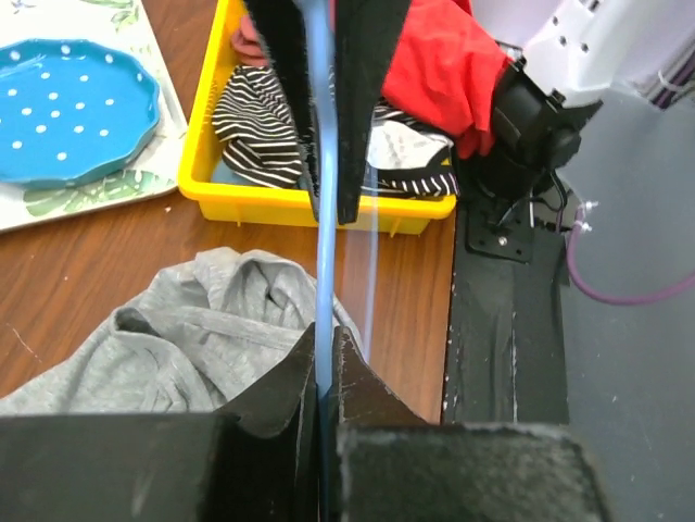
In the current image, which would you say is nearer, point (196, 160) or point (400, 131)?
point (196, 160)

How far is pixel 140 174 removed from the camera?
1.359ft

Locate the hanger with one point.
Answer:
(323, 233)

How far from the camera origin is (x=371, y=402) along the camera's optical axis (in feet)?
0.266

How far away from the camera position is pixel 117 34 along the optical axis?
0.510 metres

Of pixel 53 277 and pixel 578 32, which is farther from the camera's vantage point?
pixel 53 277

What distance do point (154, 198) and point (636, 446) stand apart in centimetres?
49.2

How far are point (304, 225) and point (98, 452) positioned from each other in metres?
0.391

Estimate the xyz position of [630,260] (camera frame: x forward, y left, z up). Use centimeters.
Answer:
(46.4, -30.5, 0.4)

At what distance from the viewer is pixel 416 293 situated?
40.6 centimetres

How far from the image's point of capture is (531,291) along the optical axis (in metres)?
0.423

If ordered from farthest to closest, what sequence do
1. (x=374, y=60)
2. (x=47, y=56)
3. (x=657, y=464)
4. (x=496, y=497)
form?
(x=47, y=56)
(x=657, y=464)
(x=374, y=60)
(x=496, y=497)

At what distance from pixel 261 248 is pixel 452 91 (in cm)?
23.3

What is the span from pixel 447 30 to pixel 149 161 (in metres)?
0.320

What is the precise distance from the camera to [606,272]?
0.450 metres

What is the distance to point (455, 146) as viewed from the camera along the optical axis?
0.441 m

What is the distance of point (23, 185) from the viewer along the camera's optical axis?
0.373m

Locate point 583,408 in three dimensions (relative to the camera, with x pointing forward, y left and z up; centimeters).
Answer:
(36.9, -20.2, -12.6)
